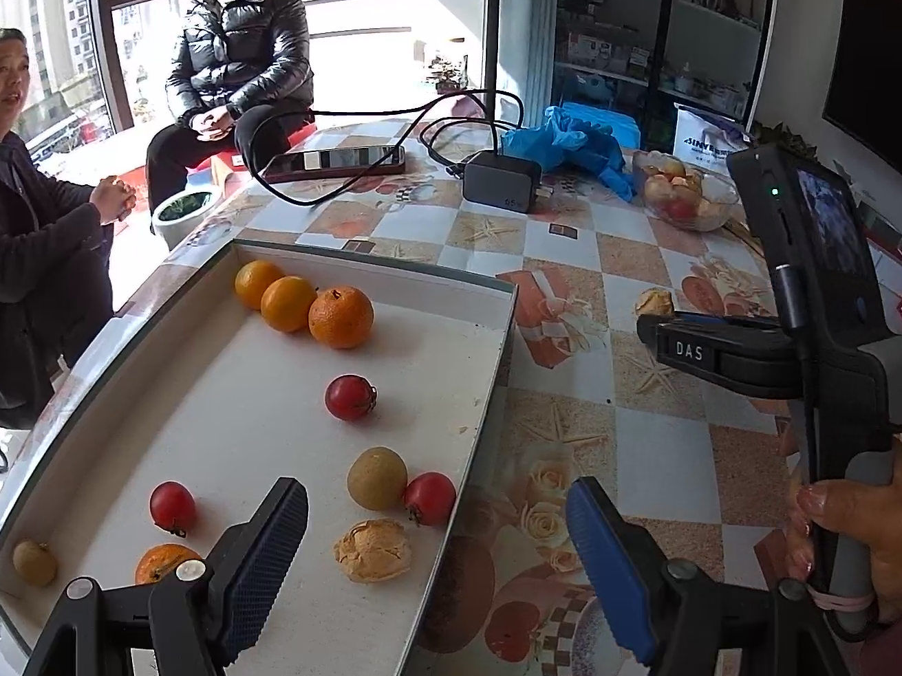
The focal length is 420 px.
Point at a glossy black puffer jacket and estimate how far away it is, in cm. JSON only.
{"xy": [240, 42], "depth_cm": 88.6}
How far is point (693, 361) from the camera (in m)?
0.154
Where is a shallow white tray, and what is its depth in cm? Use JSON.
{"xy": [281, 427], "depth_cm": 21.0}
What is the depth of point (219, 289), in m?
0.269
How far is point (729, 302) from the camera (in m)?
0.292
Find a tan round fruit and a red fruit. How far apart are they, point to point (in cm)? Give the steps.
Tan round fruit: pixel (378, 480), depth ~ 17.0 cm
Red fruit: pixel (349, 398), depth ~ 20.0 cm
Offset in the image plane ~ 3.7 cm
Depth offset = 20.0 - 17.0 = 3.0 cm
Total distance = sqrt(offset in the image plane**2 + depth offset**2) = sqrt(3.7**2 + 3.0**2) = 4.8 cm
